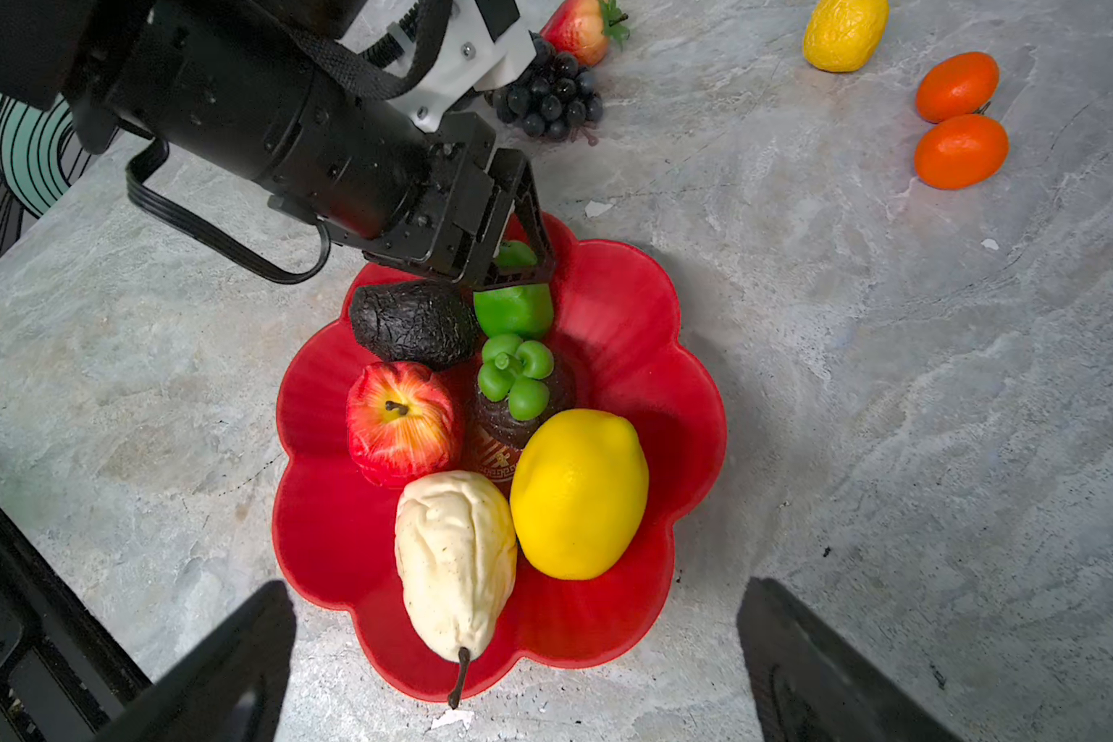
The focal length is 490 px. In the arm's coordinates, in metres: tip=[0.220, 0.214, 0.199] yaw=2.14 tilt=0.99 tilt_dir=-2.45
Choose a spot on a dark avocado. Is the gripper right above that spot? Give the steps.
Dark avocado: at (413, 321)
Where the gripper would land: (575, 613)
Error right in the picture ≈ -0.085 m
Error up in the picture ≈ 0.144 m
Picture right, in the arm's axes = (cos(yaw), sin(yaw)) = (cos(2.14), sin(2.14)) = (-0.539, 0.842)
Picture up, in the arm's axes = (-sin(yaw), cos(yaw)) = (-0.842, -0.539)
Move = error right · picture right + error up · picture up = -0.085 · (-0.539, 0.842) + 0.144 · (-0.842, -0.539) = (-0.075, -0.149) m
Goal = tip + move = (0.220, 0.214) + (-0.075, -0.149) = (0.145, 0.065) m
Length of the move = √((-0.075)² + (-0.149)²) = 0.167 m
Lined up (within 0.02 m)? 0.167 ≥ 0.02, so no
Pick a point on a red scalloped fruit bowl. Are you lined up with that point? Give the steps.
Red scalloped fruit bowl: at (627, 321)
Where the gripper would land: (575, 613)
Error right in the picture ≈ 0.041 m
Error up in the picture ≈ 0.146 m
Picture right, in the arm's axes = (cos(yaw), sin(yaw)) = (cos(2.14), sin(2.14)) = (-0.539, 0.842)
Picture up, in the arm's axes = (-sin(yaw), cos(yaw)) = (-0.842, -0.539)
Move = error right · picture right + error up · picture up = 0.041 · (-0.539, 0.842) + 0.146 · (-0.842, -0.539) = (-0.145, -0.044) m
Goal = tip + move = (0.220, 0.214) + (-0.145, -0.044) = (0.075, 0.170) m
Length of the move = √((-0.145)² + (-0.044)²) = 0.152 m
Lined up (within 0.02 m)? 0.152 ≥ 0.02, so no
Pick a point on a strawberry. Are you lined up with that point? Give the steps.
Strawberry: at (584, 24)
Where the gripper would land: (575, 613)
Error right in the picture ≈ 0.037 m
Error up in the picture ≈ 0.401 m
Picture right, in the arm's axes = (cos(yaw), sin(yaw)) = (cos(2.14), sin(2.14)) = (-0.539, 0.842)
Picture up, in the arm's axes = (-sin(yaw), cos(yaw)) = (-0.842, -0.539)
Move = error right · picture right + error up · picture up = 0.037 · (-0.539, 0.842) + 0.401 · (-0.842, -0.539) = (-0.358, -0.185) m
Goal = tip + move = (0.220, 0.214) + (-0.358, -0.185) = (-0.138, 0.029) m
Length of the move = √((-0.358)² + (-0.185)²) = 0.403 m
Lined up (within 0.02 m)? 0.403 ≥ 0.02, so no
